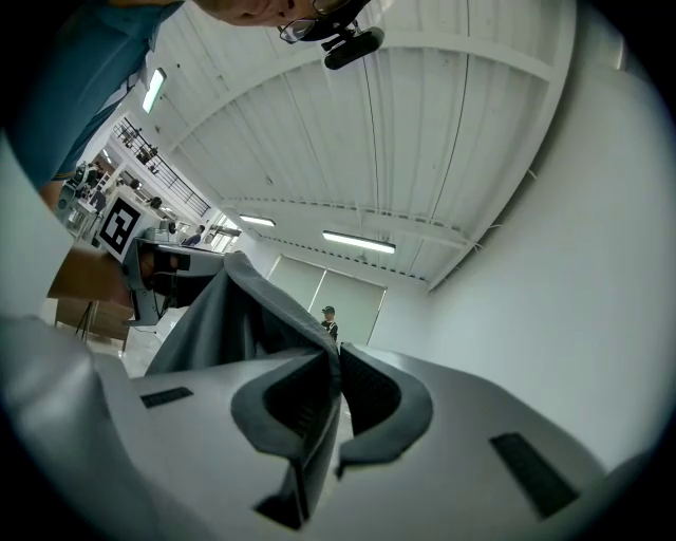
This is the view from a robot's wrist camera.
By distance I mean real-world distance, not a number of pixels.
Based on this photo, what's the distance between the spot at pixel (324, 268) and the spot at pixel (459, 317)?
3.4 meters
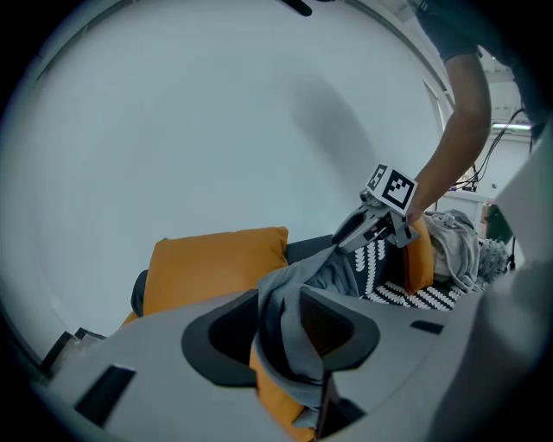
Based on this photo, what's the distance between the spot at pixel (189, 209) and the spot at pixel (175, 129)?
0.3 meters
